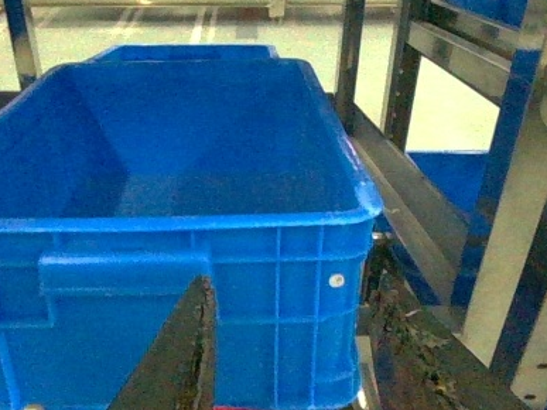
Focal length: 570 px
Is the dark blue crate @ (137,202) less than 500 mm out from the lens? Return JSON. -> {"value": false}
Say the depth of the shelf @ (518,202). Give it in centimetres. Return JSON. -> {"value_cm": 45.8}
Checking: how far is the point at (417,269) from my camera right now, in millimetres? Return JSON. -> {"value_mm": 648}
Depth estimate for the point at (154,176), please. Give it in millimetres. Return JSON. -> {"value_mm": 775}
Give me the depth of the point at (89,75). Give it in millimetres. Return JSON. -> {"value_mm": 716}
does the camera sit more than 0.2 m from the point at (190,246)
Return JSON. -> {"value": true}
